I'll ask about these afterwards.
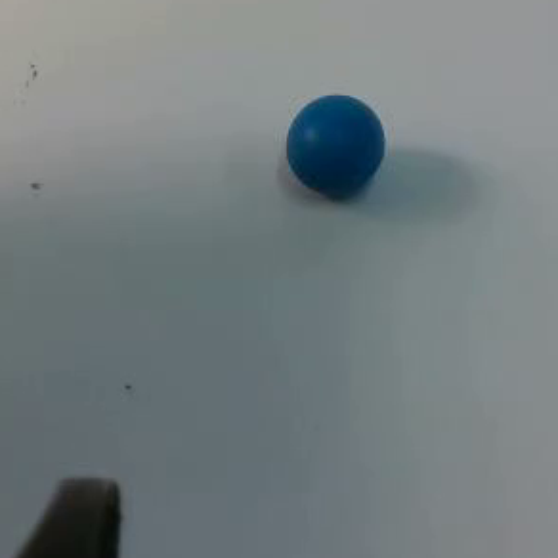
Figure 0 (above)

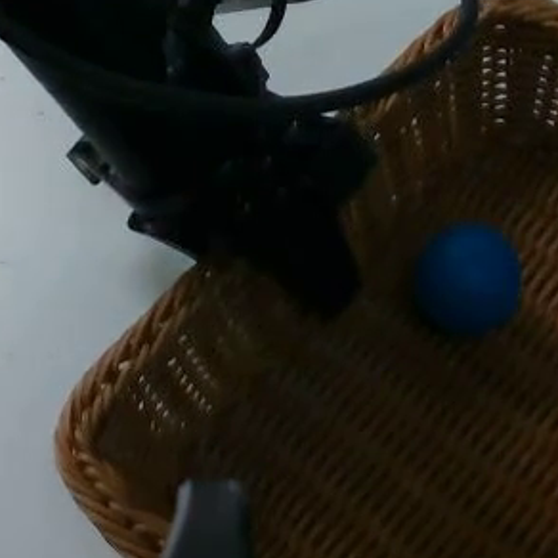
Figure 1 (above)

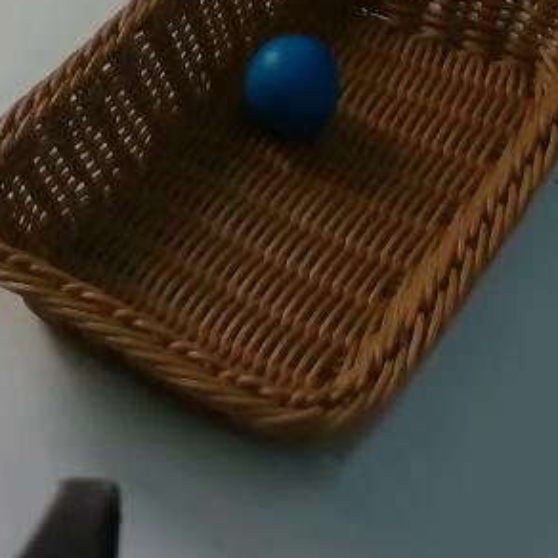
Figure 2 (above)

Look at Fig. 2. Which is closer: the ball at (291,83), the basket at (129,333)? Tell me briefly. The basket is the nearer one.
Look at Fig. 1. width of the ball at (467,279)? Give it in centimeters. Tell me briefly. Roughly 4.0 cm.
